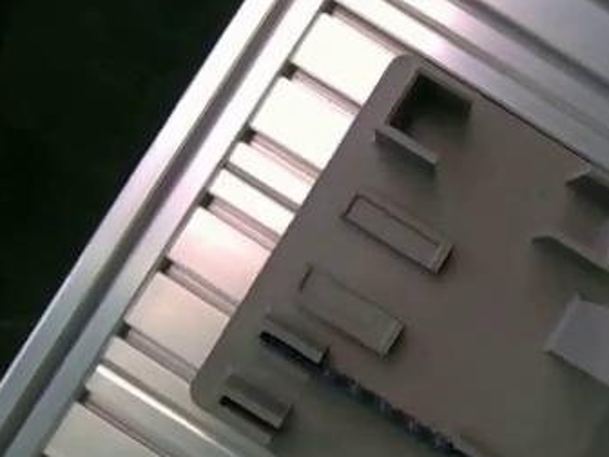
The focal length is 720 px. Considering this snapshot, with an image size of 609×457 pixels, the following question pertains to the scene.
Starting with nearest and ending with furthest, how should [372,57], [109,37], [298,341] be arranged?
[298,341], [372,57], [109,37]

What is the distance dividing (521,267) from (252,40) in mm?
182

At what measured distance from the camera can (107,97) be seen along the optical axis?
4.042 ft

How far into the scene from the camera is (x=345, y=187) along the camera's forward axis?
36.5 centimetres

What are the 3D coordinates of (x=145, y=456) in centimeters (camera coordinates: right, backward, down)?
(-8.0, -37.9, 11.7)

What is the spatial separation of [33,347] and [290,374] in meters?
0.135

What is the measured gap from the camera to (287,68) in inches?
14.98

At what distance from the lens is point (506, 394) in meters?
0.352

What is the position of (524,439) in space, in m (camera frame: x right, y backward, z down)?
(0.110, -0.350, 0.106)

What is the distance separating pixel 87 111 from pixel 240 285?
945 mm

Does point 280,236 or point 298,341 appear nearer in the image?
point 298,341

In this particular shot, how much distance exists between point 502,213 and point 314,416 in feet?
0.457

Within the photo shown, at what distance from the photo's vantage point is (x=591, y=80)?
358mm

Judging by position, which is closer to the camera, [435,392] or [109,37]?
[435,392]

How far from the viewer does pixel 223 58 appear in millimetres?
382

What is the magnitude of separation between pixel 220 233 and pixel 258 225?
2.0 cm

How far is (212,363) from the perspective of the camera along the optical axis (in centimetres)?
37.1

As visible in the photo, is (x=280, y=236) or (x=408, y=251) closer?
(x=408, y=251)

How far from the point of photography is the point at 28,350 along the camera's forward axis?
1.271ft

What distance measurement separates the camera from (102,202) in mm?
1224

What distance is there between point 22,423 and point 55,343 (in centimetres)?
4.6

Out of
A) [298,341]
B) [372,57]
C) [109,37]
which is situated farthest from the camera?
[109,37]

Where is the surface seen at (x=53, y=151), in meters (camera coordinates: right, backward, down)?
(-0.413, -1.243, -0.128)
